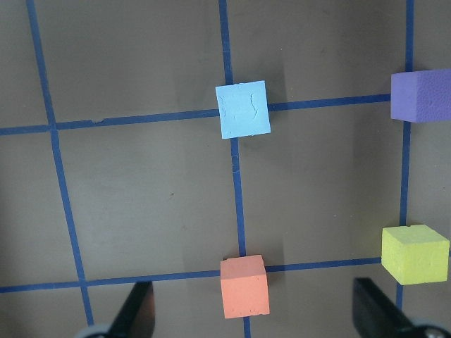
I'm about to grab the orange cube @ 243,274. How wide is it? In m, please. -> 0.061
